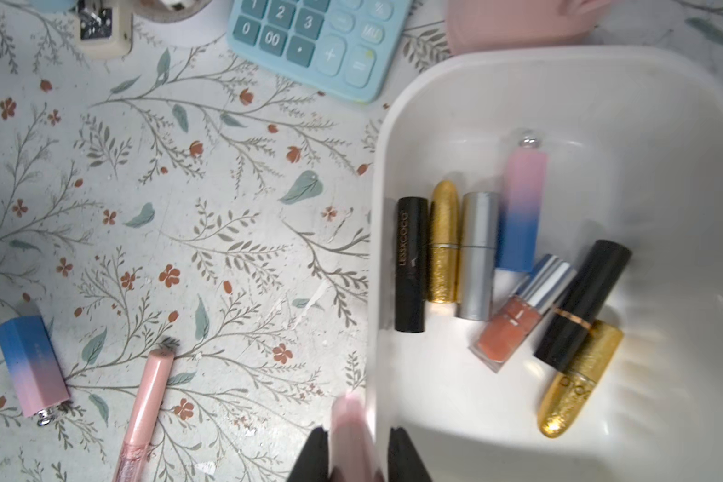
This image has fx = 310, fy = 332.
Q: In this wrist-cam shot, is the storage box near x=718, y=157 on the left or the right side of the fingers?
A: right
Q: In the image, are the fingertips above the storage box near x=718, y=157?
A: no
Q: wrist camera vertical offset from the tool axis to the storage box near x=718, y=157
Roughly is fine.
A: up: 0.07 m
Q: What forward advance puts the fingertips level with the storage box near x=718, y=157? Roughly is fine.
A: ~0.09 m
